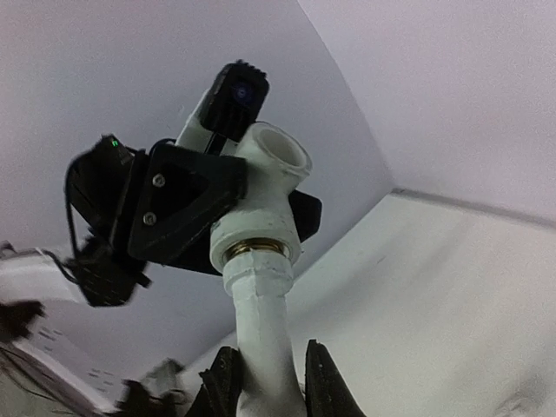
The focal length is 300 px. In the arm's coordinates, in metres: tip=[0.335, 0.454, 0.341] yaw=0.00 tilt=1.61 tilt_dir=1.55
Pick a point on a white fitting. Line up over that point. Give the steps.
White fitting: pixel (279, 162)
Spot straight below the gripper: (278, 358)
Offset right in the picture ≈ 0.029 m
Offset up in the picture ≈ 0.058 m
Picture right, in the arm's axes = (cos(yaw), sin(yaw)) = (cos(0.00), sin(0.00)) = (1.000, 0.000)
Picture up, in the arm's axes = (-sin(yaw), cos(yaw)) = (0.000, 1.000)
Move = offset right · picture right + offset up · picture up = 0.029 · (1.000, 0.000) + 0.058 · (0.000, 1.000) = (0.029, 0.058) m
Target = tip + move = (0.335, 0.454) + (0.029, 0.058) = (0.364, 0.512) m
Distance to move = √(0.029² + 0.058²) = 0.065 m
Lined up before the move (within 0.02 m)? 0.065 ≥ 0.02, so no
